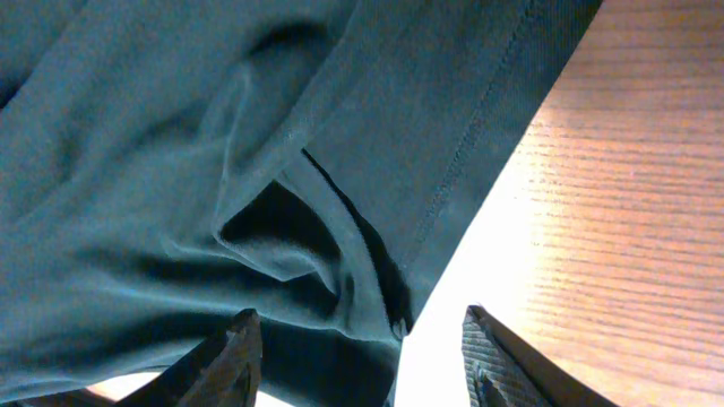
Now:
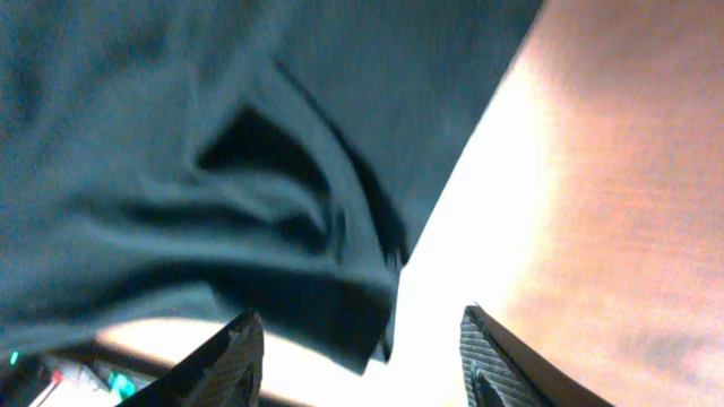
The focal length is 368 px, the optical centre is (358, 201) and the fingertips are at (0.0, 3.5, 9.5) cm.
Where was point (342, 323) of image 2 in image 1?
[345, 389]
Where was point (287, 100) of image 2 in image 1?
[308, 179]
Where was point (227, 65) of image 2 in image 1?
[259, 153]
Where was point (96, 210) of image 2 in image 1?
[111, 262]
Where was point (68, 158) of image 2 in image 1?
[93, 213]
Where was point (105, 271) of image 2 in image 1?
[112, 321]
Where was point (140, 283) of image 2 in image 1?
[146, 334]
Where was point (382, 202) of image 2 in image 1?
[390, 272]
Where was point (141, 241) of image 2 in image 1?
[151, 294]
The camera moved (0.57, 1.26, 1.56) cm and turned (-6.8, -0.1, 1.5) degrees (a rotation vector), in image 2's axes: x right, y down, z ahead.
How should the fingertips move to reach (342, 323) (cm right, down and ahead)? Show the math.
Same point in image 1: (345, 389)
Lens distortion: small, but the shift is too small to rely on once the turn is undone
Depth by eye ≈ 22.9 cm
Right of the camera = (x - centre x) × depth / focal length = (342 - 358) × 22.9 / 368 = -1.0 cm
Down from the camera = (y - centre y) × depth / focal length = (323 - 201) × 22.9 / 368 = 7.6 cm
From the fingertips = (right, down, depth) - fingertips = (-1.0, 7.6, 22.9) - (0.0, 3.5, 9.5) = (-1.0, 4.1, 13.4) cm
Between the fingers? no
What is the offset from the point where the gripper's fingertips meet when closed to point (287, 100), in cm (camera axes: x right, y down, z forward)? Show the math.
Same point in image 1: (308, 179)
Lens distortion: small
With the camera's turn undone = (308, 179) rotated by (6.8, 0.1, -1.5) degrees = (307, 136)
Shift in y = 136 - 100 = 36 px
Pixels from centre = 136 - 201 = -65 px
Depth = (focal length × move down - pixels from centre × move ahead) / shift = (368 × 1.26 - (-65) × 1.56) / 36 = (463.68 - (-101.4)) / 36 = 565.08 / 36 = 15.7 cm
Right of the camera = (x - centre x) × depth / focal length = (287 - 358) × 15.7 / 368 = -3.0 cm
Down from the camera = (y - centre y) × depth / focal length = (100 - 201) × 15.7 / 368 = -4.3 cm
From the fingertips = (right, down, depth) - fingertips = (-3.0, -4.3, 15.7) - (0.0, 3.5, 9.5) = (-3.0, -7.8, 6.2) cm
Between the fingers? no
